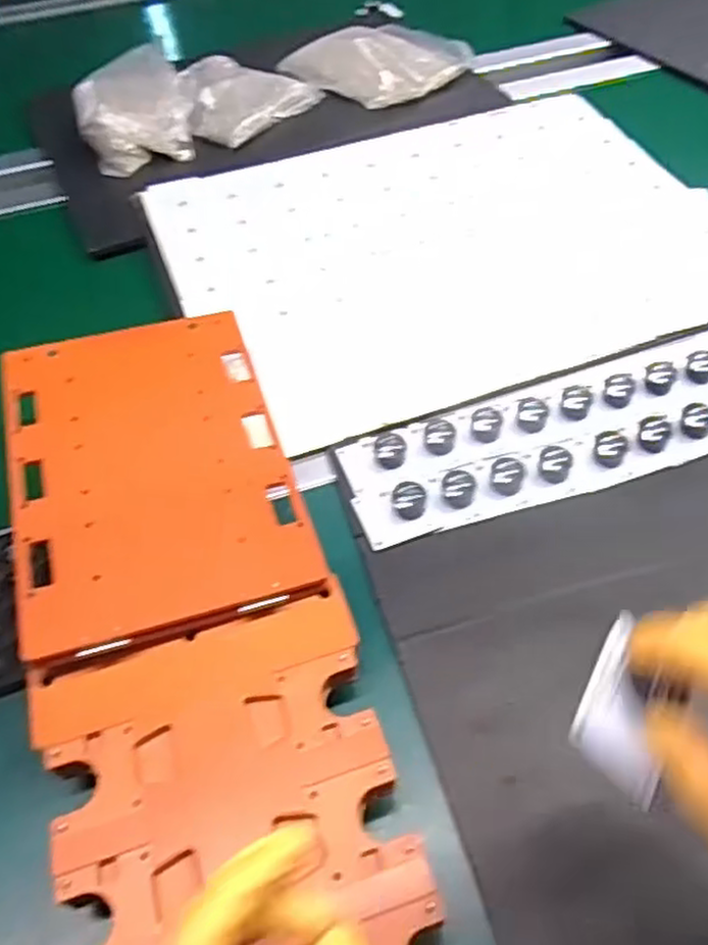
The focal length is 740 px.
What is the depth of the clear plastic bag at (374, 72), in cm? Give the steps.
Edge pixels: (277, 71), (474, 57)
Physical size ≈ 23.0 cm
Size in the image = √((474 - 277)² + (71 - 57)²) = 197 px
Depth = focal length · physical size / size in the image = 740 · 23.0 / 197 = 86.4 cm
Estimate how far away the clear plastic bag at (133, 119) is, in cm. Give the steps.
Edge pixels: (148, 43), (179, 162)
Physical size ≈ 13.2 cm
Size in the image = √((179 - 148)² + (162 - 43)²) = 123 px
Depth = focal length · physical size / size in the image = 740 · 13.2 / 123 = 79.4 cm
